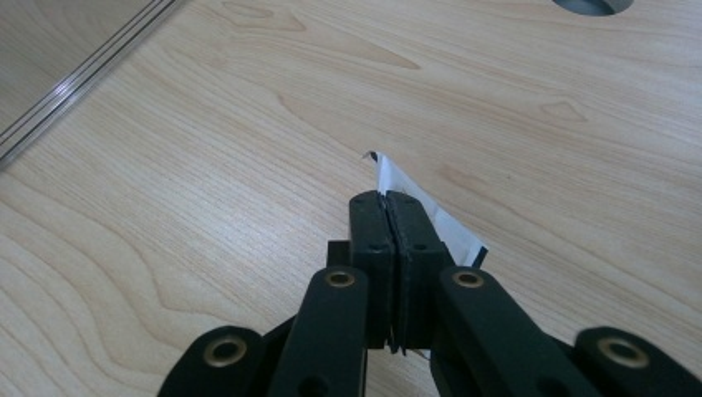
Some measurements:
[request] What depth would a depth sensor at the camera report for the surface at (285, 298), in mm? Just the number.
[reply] 140
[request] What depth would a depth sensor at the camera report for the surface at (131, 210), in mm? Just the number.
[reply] 161
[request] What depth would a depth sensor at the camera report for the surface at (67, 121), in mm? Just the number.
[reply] 188
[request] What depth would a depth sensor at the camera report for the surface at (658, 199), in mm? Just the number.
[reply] 150
